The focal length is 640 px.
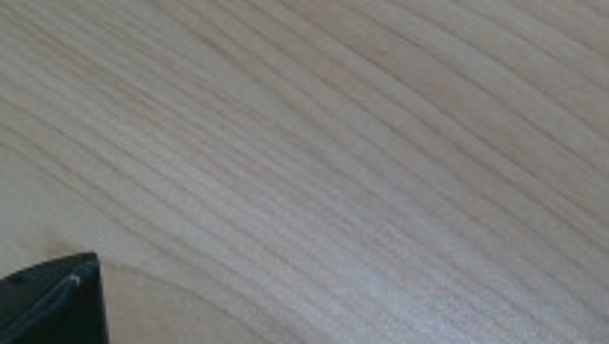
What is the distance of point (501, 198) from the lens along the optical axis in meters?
0.12

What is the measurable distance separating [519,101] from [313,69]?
0.05 m

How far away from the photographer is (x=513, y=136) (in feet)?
0.43

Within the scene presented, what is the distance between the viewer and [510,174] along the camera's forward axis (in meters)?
0.13

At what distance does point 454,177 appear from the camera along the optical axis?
0.13 meters

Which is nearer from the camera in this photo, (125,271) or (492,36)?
(125,271)

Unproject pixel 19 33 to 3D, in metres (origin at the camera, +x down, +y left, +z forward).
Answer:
(-0.033, 0.068, 0.163)

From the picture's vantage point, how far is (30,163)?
0.463 feet

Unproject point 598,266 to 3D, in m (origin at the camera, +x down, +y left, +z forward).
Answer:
(0.017, -0.055, 0.114)

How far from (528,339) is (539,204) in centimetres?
2.8

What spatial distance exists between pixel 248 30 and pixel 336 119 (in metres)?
0.03

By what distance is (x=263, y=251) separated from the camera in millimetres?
123

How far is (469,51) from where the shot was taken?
145mm

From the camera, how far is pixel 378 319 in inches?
4.46

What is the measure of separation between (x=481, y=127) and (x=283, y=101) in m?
0.04

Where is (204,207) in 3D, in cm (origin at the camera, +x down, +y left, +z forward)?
(0.7, 2.0, 13.0)

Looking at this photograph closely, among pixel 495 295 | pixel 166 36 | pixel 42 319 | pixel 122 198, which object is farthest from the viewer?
pixel 166 36

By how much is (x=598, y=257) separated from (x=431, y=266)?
3.2cm

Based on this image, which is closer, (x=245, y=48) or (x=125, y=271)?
(x=125, y=271)

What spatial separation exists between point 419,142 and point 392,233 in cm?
2.2

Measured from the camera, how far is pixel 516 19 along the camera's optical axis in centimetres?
14.9

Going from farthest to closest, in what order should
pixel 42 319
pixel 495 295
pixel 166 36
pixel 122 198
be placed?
pixel 166 36 > pixel 122 198 > pixel 495 295 > pixel 42 319
